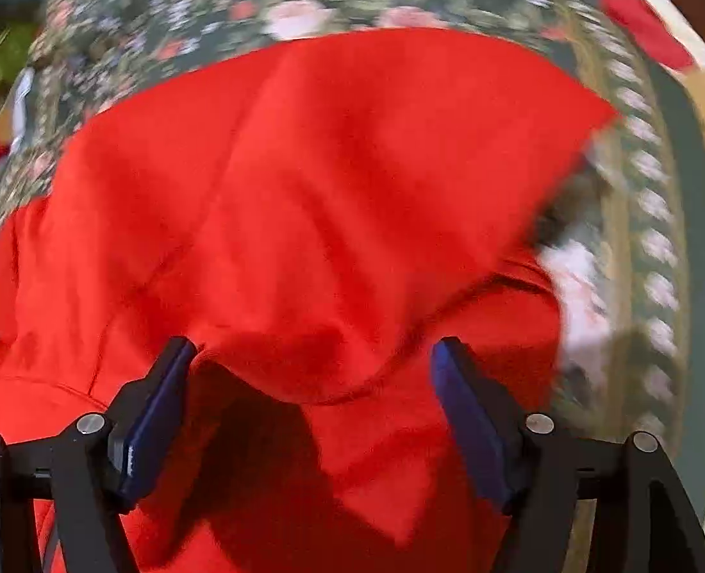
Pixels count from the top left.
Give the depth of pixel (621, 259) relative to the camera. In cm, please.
around 14 centimeters
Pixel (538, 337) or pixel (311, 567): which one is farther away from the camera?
pixel (538, 337)
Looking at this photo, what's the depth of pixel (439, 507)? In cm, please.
around 11 centimeters
